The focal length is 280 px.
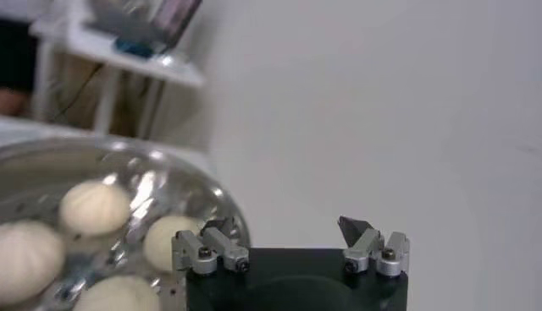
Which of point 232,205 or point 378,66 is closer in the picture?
point 232,205

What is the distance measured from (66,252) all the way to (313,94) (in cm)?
46.5

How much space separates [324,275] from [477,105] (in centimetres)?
30.9

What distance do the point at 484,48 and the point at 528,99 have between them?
81mm

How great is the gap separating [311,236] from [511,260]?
0.950 feet

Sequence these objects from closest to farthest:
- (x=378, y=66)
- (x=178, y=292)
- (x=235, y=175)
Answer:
1. (x=178, y=292)
2. (x=378, y=66)
3. (x=235, y=175)

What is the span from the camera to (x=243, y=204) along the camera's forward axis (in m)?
0.711

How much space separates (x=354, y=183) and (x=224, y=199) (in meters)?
0.208

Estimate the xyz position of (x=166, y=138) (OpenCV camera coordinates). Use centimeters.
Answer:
(-51.6, -8.9, 132.6)

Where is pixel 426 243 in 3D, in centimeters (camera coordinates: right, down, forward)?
(19.1, 11.0, 34.6)

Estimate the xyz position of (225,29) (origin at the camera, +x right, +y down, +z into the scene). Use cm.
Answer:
(-17.1, -45.2, 97.7)

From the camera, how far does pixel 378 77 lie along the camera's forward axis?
0.443m

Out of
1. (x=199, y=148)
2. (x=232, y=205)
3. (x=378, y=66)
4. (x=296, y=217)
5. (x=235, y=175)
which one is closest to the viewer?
(x=232, y=205)

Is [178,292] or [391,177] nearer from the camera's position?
[178,292]

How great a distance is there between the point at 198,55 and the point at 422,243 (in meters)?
1.069

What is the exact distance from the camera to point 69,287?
0.913 feet

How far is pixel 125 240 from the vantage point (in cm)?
34.9

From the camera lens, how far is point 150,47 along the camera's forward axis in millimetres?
783

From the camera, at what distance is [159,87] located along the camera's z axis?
1.517 metres

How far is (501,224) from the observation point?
290mm

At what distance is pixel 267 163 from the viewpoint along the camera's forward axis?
0.656m

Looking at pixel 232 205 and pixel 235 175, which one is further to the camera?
pixel 235 175

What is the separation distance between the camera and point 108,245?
1.093ft
